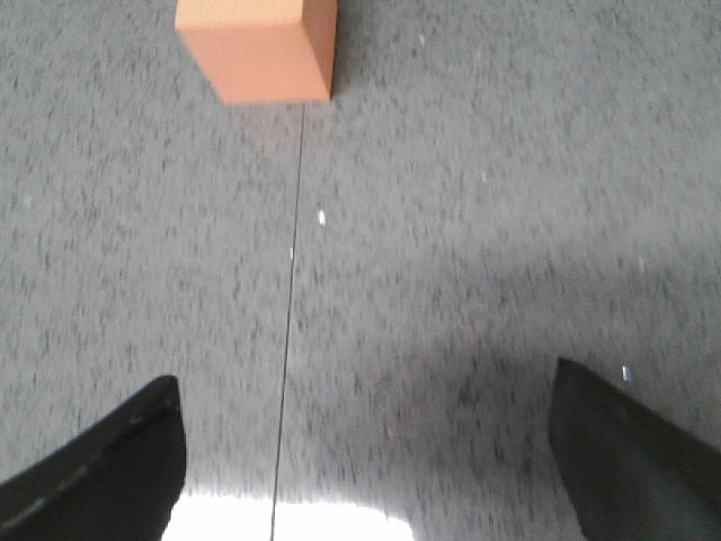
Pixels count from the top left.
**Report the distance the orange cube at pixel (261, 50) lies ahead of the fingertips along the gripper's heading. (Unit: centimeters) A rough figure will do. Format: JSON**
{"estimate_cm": 18}

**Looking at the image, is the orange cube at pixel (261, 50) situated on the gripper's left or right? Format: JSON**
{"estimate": "left"}

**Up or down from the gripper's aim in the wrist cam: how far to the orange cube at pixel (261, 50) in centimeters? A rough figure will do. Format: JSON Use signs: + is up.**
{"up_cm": 7}

